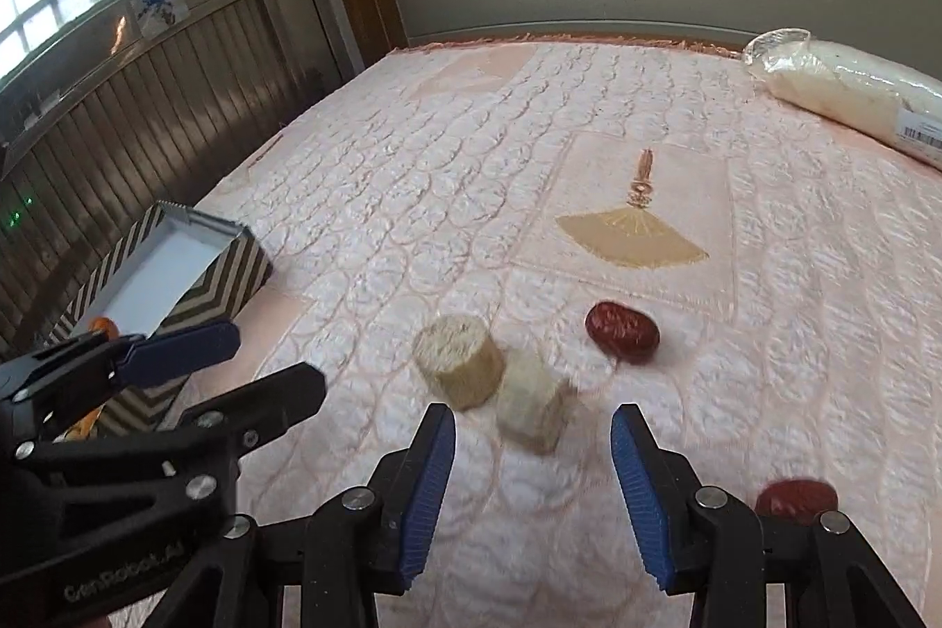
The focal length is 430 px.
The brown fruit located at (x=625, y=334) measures 2 cm across.
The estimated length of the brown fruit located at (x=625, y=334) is 3 cm.
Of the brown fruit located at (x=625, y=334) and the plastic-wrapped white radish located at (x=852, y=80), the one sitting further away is the plastic-wrapped white radish.
